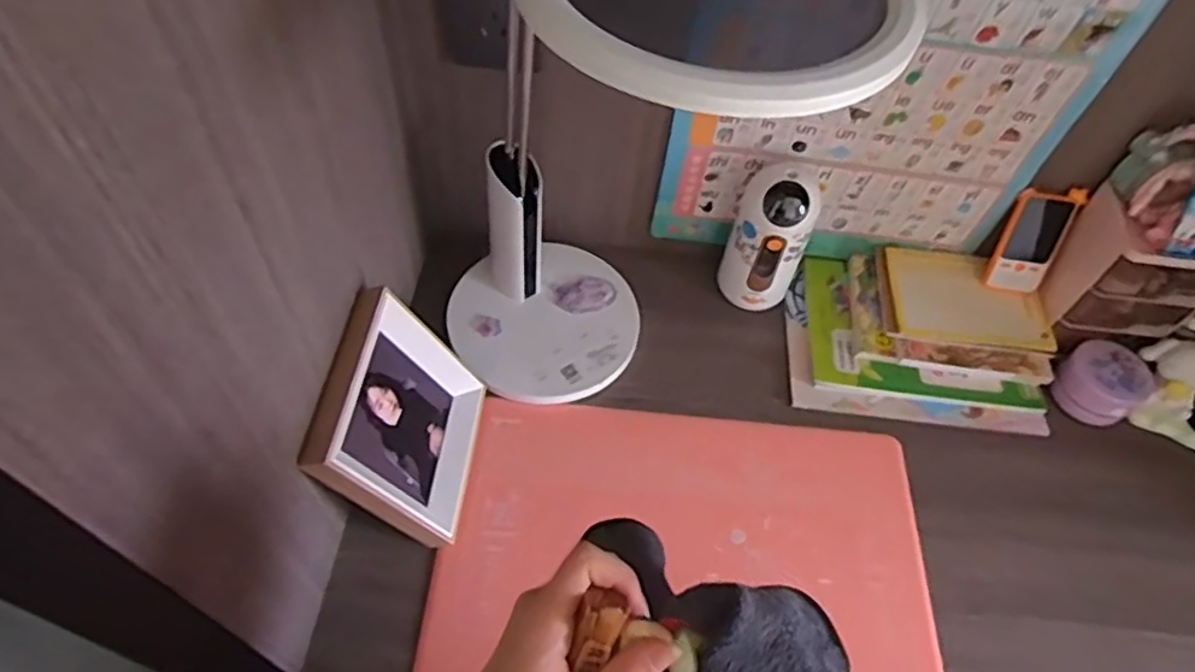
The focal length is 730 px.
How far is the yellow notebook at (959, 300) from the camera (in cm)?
83.5
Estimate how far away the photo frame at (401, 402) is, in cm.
66.1
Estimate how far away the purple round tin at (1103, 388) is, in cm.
80.5
